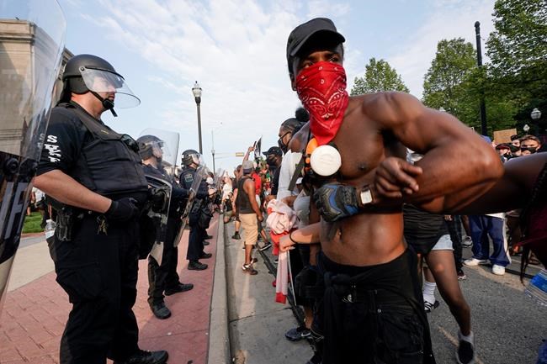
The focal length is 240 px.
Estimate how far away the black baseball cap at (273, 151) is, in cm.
300.0
